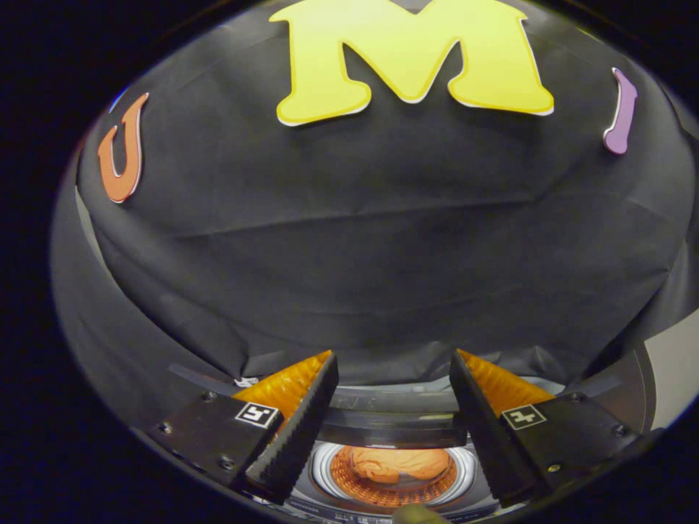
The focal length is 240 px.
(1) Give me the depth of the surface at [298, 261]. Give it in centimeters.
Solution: 44.6 centimeters
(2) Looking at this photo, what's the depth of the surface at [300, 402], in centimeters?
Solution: 9.2 centimeters
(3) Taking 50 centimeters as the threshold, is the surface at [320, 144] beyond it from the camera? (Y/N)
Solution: N
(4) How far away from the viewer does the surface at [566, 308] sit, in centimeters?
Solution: 46.3 centimeters
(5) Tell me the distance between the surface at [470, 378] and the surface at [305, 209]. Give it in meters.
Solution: 0.341 meters
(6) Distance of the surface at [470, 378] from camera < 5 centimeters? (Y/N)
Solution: N
